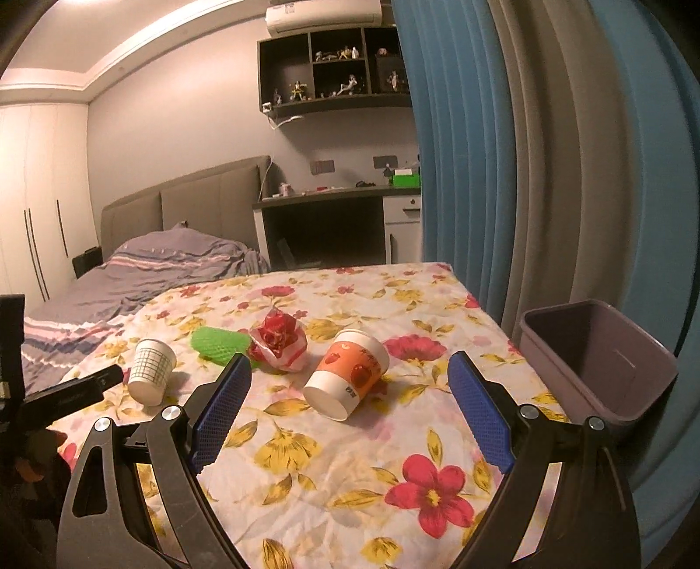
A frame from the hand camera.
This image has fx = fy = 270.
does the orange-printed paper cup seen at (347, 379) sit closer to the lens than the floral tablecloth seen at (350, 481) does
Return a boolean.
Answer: False
